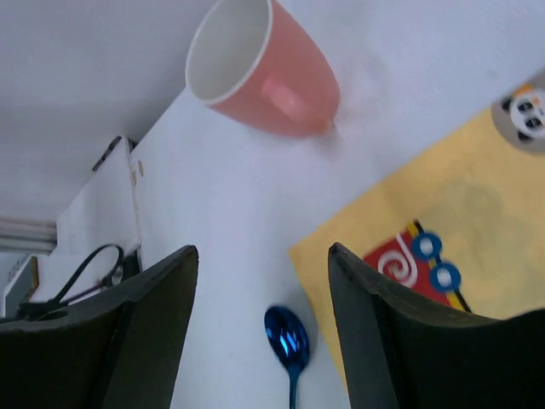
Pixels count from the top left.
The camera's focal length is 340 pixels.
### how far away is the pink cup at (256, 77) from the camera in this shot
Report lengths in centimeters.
roughly 20 cm

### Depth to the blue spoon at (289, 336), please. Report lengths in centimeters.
roughly 25 cm

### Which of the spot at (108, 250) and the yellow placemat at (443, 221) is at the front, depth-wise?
the yellow placemat at (443, 221)

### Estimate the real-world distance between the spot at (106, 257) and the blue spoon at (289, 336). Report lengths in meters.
roughly 0.36 m

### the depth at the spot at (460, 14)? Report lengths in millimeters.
roughly 221 mm

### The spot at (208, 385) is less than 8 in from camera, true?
no

